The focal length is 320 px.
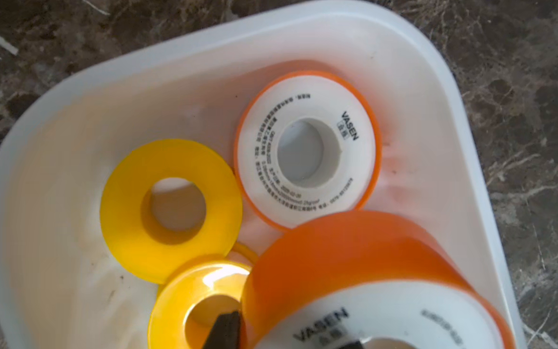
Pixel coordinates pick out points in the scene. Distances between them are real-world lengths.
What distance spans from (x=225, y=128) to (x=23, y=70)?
9.5 centimetres

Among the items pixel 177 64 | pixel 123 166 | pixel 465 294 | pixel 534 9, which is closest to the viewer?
pixel 465 294

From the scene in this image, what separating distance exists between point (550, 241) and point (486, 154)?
0.076 metres

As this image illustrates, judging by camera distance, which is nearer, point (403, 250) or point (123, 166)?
point (403, 250)

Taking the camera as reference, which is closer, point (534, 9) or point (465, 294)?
point (465, 294)

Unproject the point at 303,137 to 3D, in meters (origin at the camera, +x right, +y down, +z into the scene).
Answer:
(0.013, -0.018, 0.161)

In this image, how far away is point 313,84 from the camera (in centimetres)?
14.5

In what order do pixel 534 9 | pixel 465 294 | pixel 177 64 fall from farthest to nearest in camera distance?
pixel 534 9 → pixel 177 64 → pixel 465 294

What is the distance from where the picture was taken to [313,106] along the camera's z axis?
0.146 meters

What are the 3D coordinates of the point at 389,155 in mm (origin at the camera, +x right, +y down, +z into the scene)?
(54, -9, 155)

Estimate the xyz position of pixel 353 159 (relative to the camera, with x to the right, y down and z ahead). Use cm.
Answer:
(3.6, -0.7, 15.4)

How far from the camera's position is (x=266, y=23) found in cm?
10.1

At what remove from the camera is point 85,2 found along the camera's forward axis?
14.6cm

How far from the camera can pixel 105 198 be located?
13.2 centimetres

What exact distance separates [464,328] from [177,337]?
0.373 feet

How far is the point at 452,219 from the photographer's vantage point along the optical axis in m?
0.132

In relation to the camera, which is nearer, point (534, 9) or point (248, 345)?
point (248, 345)

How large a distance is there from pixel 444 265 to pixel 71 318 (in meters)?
0.124

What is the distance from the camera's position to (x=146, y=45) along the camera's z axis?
0.504ft

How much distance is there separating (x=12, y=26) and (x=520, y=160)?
0.292 m

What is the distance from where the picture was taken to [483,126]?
0.655 feet

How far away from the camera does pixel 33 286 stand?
10.4cm
